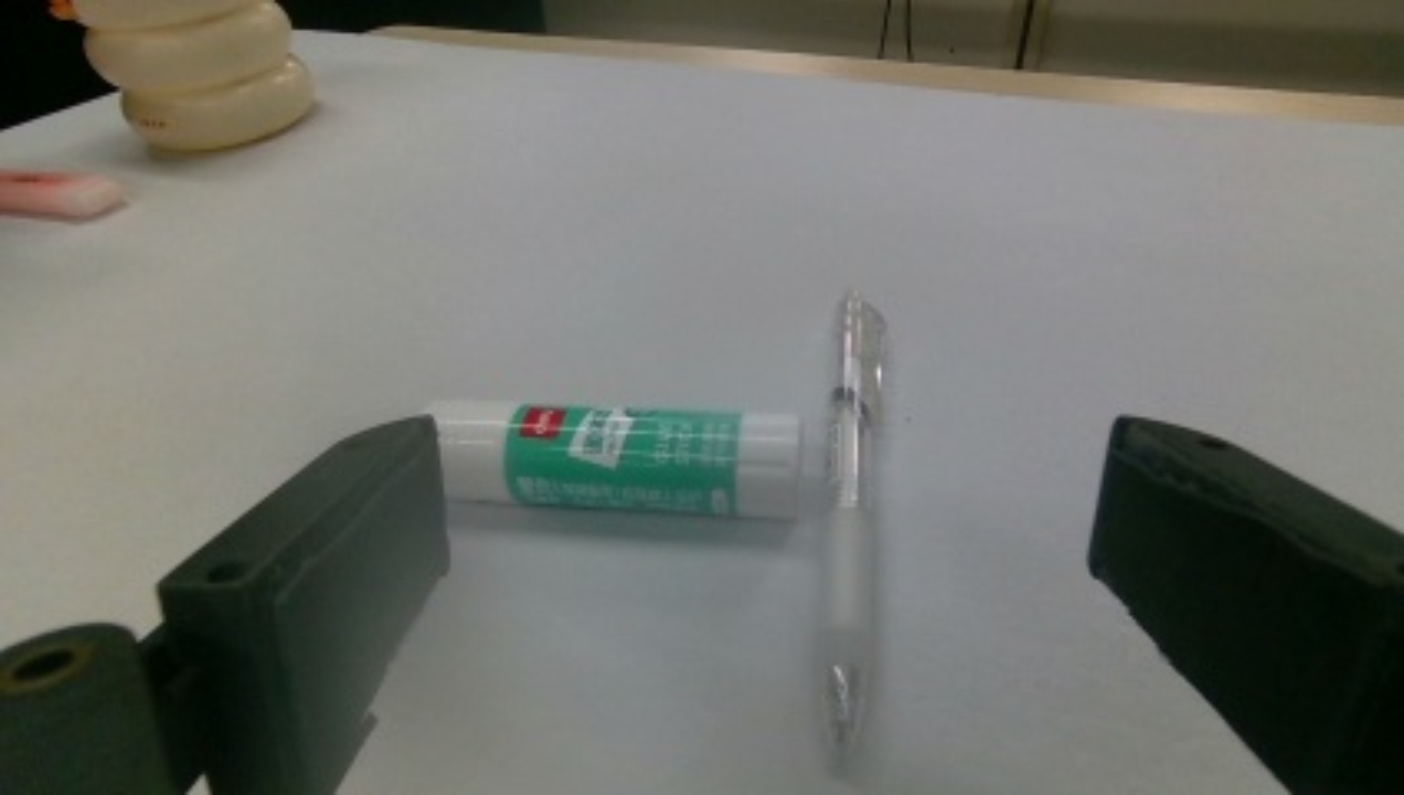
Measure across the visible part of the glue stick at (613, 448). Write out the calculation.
True size ≈ 2.4 cm
Edges: (610, 508), (615, 409)
Size in the image = √((615 − 610)² + (508 − 409)²) = 99 px
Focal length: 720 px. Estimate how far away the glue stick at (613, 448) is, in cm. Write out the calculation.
Depth = focal length × true size / size in the image = 720 × 2.4 / 99 = 17.5 cm
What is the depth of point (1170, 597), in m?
0.08
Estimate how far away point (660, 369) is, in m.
0.23
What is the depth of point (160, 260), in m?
0.31
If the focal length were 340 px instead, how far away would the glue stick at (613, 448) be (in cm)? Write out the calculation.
Depth = focal length × true size / size in the image = 340 × 2.4 / 99 = 8.2 cm
